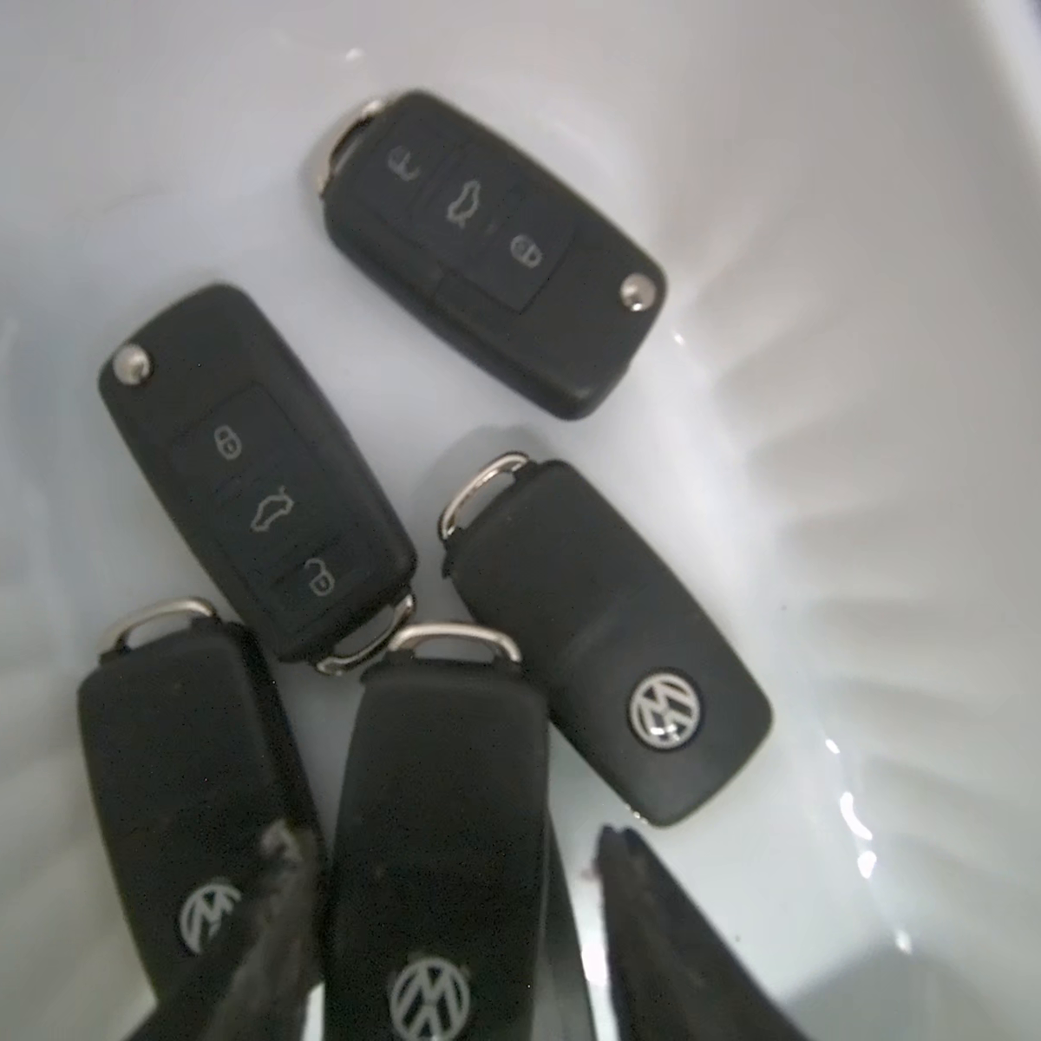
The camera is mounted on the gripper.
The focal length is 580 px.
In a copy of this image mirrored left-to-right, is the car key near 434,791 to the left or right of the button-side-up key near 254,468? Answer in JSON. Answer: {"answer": "left"}
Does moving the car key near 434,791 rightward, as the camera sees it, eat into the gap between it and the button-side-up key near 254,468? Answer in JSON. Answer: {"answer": "no"}
